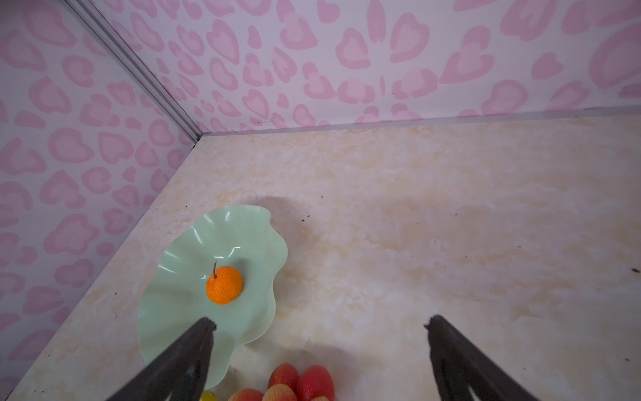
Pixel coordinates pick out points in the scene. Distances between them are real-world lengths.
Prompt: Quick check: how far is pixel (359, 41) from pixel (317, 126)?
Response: 19.8 centimeters

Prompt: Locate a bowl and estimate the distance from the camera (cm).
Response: (173, 294), 34.6 centimeters

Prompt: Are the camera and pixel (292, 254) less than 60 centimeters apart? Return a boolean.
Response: true

